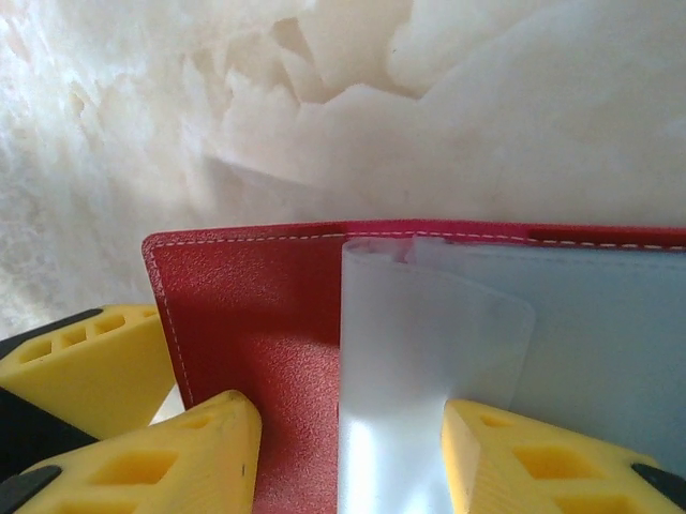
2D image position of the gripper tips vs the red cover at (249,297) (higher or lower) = lower
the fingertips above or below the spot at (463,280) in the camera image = below
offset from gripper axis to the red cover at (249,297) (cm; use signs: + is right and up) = [-2.6, 1.3]
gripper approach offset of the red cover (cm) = 3.1
